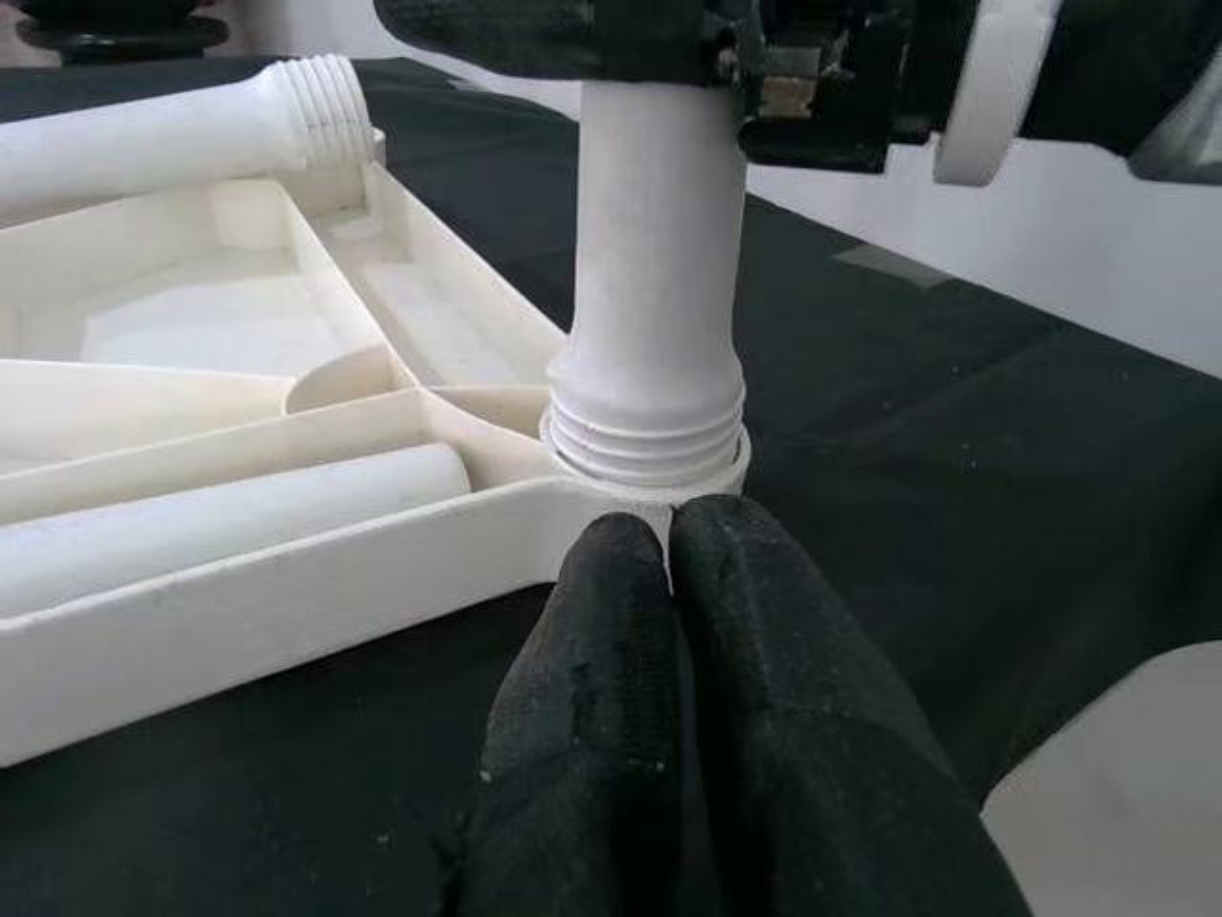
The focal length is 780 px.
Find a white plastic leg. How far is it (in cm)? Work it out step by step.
Location: (646, 377)
Opposite edges: (577, 276), (734, 295)
Apparent span = √((734 − 577)² + (295 − 276)²) = 158 px
Actual span ≈ 3.7 cm
Depth = focal length × actual span ÷ apparent span = 780 × 3.7 ÷ 158 = 18.3 cm
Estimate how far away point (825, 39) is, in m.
0.128
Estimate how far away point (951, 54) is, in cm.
12.6
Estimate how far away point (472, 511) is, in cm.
18.3
